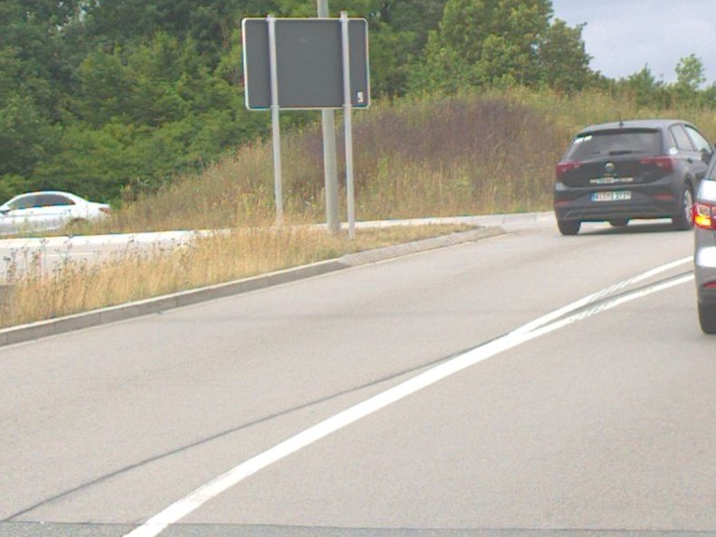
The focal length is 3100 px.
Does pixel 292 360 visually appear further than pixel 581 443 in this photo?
Yes

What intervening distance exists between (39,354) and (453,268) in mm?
11434

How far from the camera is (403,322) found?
24873 millimetres

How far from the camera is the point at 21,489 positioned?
1410 centimetres

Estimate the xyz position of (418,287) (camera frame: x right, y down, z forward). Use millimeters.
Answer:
(568, 180, 29522)

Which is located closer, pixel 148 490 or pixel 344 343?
pixel 148 490

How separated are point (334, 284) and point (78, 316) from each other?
6.62 metres

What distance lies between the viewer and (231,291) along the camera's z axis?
92.9 feet

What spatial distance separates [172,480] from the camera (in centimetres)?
1446

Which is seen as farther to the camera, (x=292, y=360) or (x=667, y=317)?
(x=667, y=317)

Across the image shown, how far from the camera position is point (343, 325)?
80.4 ft

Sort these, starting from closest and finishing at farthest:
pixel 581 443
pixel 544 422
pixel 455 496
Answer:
pixel 455 496, pixel 581 443, pixel 544 422

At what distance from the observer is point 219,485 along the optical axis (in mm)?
14112

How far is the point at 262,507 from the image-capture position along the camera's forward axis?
43.9ft

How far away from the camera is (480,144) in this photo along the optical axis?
202 feet

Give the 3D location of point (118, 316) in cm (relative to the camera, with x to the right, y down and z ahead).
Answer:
(-193, 39, 2496)

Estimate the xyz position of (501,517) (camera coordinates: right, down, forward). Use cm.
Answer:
(60, 103, 1296)

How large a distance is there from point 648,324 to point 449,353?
10.1 ft

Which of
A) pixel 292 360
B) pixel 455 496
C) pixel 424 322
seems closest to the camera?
pixel 455 496

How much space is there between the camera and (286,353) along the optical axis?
71.6 ft

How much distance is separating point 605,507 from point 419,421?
371cm

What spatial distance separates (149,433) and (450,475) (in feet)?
8.36

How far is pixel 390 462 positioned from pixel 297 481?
0.92 m
